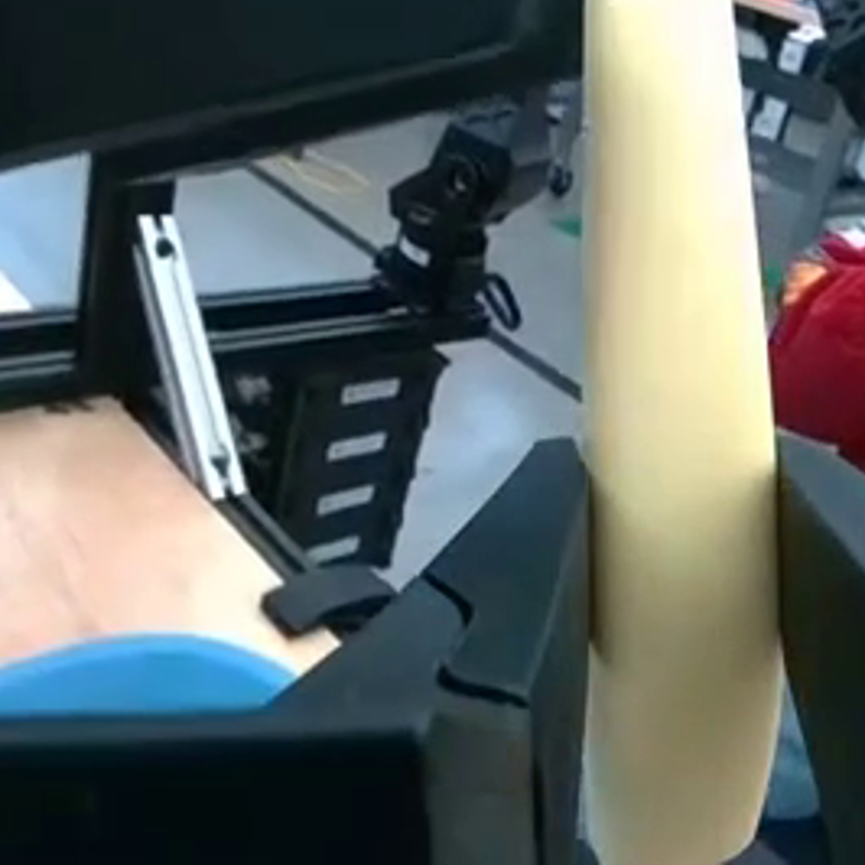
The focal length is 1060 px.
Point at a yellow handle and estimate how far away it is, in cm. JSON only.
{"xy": [684, 684], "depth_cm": 9.4}
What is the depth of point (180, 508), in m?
0.50
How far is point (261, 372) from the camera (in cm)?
64.7
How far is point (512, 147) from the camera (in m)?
0.70
